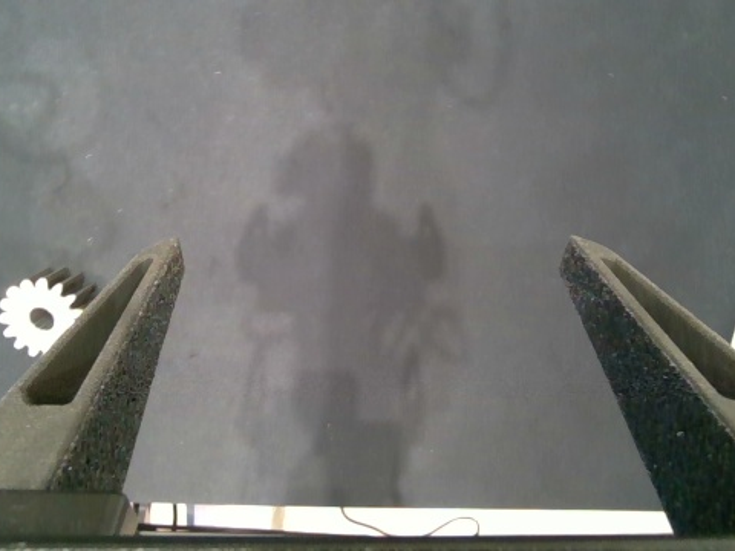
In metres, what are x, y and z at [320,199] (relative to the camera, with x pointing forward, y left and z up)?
(0.314, 0.030, 0.048)

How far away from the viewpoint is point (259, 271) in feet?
1.056

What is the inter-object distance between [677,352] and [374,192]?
242 mm

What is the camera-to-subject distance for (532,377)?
364mm

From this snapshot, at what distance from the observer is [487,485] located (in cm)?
38.4

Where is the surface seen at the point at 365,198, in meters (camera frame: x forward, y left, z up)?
(0.317, 0.002, 0.049)

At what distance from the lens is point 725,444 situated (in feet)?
0.250

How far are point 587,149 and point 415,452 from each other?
9.38 inches

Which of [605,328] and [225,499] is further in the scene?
[225,499]

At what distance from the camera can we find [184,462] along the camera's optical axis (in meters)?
0.352

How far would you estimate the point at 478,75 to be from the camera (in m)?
0.306

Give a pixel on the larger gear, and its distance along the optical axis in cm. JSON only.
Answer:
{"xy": [45, 311], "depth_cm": 29.1}

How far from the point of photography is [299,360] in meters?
0.341

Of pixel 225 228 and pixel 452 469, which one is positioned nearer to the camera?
pixel 225 228

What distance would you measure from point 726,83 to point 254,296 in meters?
0.323

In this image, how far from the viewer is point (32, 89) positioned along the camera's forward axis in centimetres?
27.8

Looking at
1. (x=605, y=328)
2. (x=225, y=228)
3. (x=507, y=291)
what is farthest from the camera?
(x=507, y=291)

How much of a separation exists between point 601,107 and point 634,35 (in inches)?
1.73
